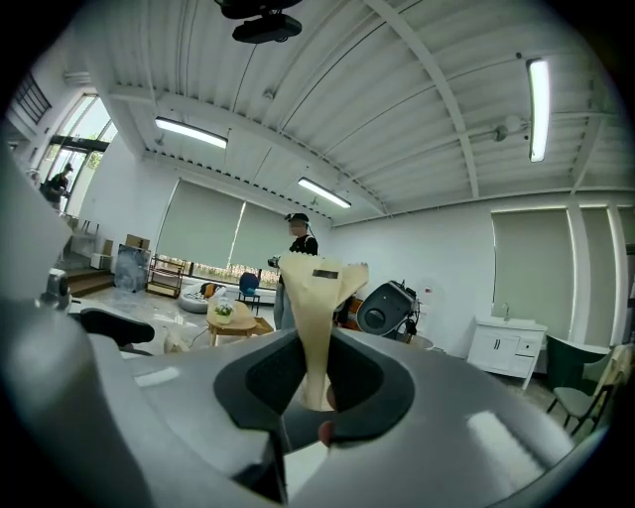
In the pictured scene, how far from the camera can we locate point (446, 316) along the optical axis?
188.6 centimetres

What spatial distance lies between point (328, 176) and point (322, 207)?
1756mm

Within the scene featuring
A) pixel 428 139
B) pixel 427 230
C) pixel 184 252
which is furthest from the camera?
pixel 184 252

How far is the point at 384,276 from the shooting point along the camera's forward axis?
3002mm

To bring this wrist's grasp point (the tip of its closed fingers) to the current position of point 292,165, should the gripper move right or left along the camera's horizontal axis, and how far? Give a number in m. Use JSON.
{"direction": "left", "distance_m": 0.467}

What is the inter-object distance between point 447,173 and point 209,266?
5081 mm

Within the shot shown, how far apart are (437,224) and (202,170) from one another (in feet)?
16.432

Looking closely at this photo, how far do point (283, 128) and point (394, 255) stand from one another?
298.1 cm

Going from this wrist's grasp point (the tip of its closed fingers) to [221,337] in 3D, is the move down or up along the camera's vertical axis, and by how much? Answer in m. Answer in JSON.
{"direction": "down", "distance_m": 1.073}

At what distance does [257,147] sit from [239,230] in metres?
2.085

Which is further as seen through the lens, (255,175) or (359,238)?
(359,238)

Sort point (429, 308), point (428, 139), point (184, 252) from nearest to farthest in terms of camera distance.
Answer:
point (428, 139) < point (429, 308) < point (184, 252)

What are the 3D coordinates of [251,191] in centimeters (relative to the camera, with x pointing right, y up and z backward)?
(-160.7, 146.0, -326.8)

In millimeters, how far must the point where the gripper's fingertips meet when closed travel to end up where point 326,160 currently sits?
2560

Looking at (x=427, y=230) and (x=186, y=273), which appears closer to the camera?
(x=427, y=230)

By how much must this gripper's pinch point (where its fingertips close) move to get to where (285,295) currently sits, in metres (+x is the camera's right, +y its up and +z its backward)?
(-0.366, -0.419, -1.509)

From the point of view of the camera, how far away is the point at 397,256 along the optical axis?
2.875m

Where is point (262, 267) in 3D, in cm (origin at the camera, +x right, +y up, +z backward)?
(-150.3, -38.7, -385.2)

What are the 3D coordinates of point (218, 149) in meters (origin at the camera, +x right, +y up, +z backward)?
(-1.822, 1.893, -2.111)

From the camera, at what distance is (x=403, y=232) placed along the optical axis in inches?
113.26

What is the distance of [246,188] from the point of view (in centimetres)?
320.4

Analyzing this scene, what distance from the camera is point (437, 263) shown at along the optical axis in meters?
2.232

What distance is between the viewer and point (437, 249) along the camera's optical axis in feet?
7.470

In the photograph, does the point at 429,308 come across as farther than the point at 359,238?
No

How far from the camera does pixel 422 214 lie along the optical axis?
260.7 centimetres

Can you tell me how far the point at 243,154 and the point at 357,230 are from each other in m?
3.142

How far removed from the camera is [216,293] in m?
2.371
